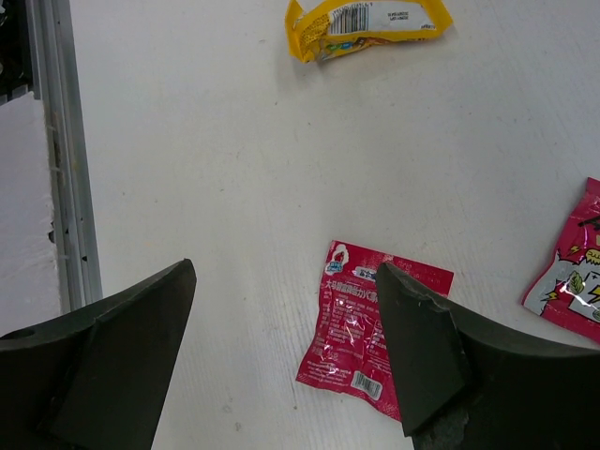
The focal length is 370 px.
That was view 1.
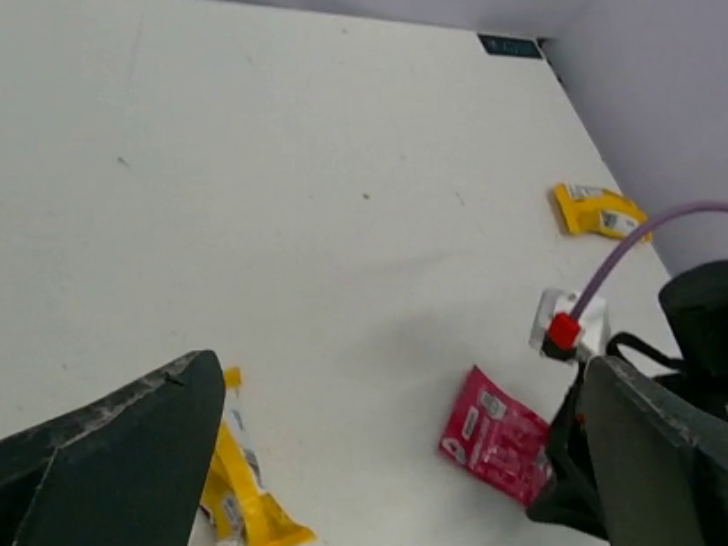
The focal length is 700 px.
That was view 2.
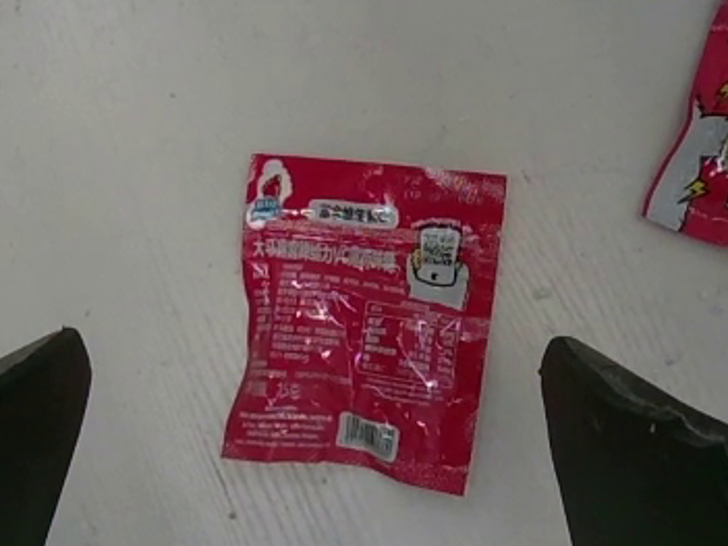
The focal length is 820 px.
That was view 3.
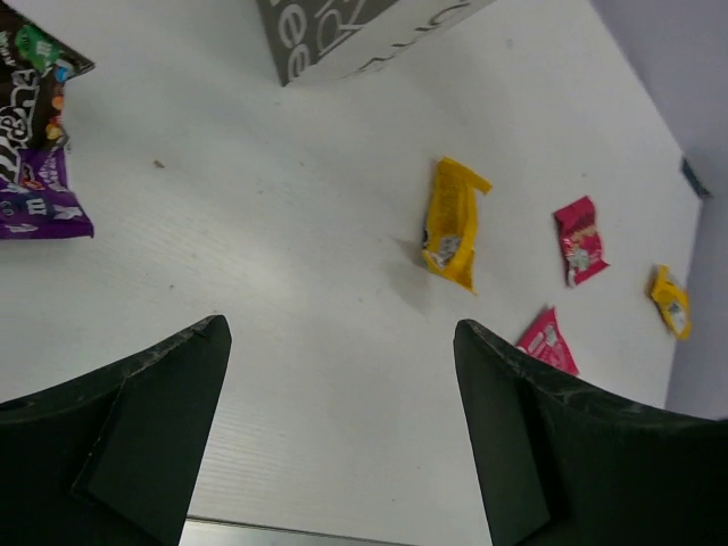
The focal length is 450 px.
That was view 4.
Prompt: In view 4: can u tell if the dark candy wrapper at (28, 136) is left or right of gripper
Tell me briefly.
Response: The dark candy wrapper at (28, 136)? left.

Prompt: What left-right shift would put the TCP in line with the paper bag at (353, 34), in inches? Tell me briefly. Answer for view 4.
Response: My estimate is 0.1 inches to the right.

